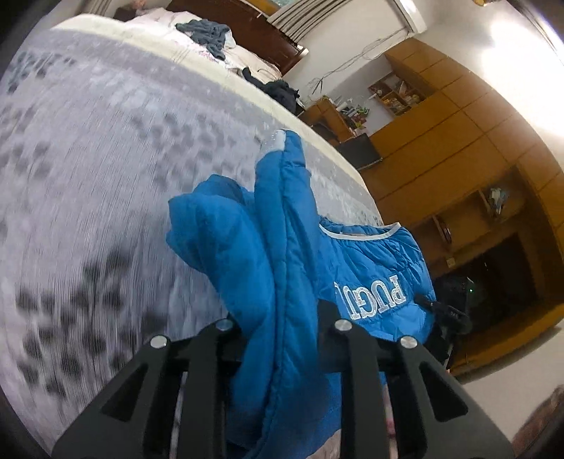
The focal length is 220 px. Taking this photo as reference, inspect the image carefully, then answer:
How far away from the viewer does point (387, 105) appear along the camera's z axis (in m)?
2.438

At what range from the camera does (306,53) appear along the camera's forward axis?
2.091 metres

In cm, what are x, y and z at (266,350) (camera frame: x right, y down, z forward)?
(-0.6, 4.3, 7.1)

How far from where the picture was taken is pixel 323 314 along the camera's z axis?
9.0 centimetres

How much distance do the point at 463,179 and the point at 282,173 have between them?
196.9cm

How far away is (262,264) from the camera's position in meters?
0.087

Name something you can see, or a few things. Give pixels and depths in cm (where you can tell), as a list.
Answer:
- blue puffer jacket (282, 247): 9.2 cm
- patterned bedspread (88, 159)

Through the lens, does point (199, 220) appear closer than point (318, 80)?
Yes

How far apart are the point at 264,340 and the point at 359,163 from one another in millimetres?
2210

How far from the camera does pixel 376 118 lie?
270.1cm

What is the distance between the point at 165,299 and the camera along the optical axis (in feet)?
0.566

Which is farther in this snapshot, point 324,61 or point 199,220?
point 324,61

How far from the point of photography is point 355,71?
2397mm

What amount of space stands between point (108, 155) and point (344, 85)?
3408mm

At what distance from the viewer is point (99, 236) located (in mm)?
143

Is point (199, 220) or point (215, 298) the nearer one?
point (199, 220)

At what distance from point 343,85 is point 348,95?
0.711ft

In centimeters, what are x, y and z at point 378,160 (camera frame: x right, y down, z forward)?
(93.6, -71.4, 190.4)
